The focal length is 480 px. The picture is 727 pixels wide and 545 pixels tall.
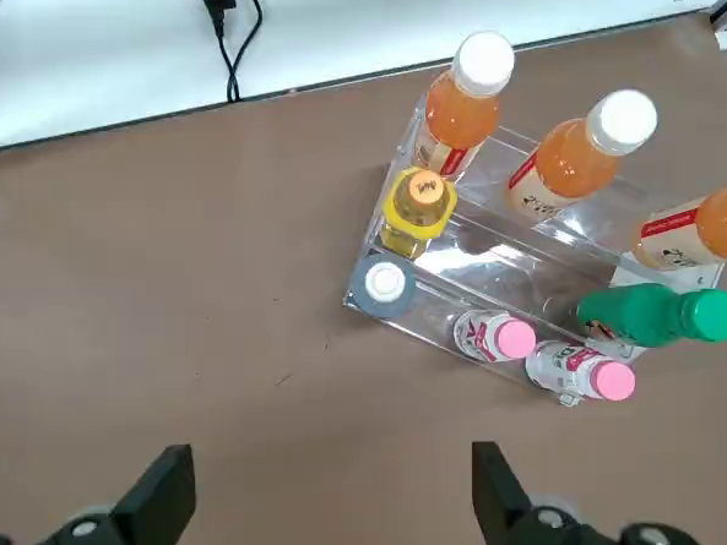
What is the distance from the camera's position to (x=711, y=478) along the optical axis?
655 mm

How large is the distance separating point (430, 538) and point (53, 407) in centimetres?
57.2

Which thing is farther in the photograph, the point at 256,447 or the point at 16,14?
the point at 16,14

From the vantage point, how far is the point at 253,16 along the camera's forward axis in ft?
2.404

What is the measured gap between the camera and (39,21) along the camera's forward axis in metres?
0.737

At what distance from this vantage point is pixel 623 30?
72.1cm

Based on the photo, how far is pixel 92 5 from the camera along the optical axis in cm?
73.7

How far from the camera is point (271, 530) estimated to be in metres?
0.658

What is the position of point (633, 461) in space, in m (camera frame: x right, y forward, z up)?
(0.380, 0.660, -0.267)

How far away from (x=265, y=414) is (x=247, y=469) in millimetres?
82

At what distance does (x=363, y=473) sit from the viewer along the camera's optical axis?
0.664 m

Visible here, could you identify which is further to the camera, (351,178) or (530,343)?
(351,178)

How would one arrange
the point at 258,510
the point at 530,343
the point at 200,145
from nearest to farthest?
the point at 530,343 < the point at 258,510 < the point at 200,145

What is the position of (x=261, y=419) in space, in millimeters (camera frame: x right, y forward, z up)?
(-145, 674, -210)

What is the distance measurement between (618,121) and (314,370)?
19.68 inches

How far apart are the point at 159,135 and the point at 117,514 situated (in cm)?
71.2

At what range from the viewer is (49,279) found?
69.7 cm

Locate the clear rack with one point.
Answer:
(510, 261)
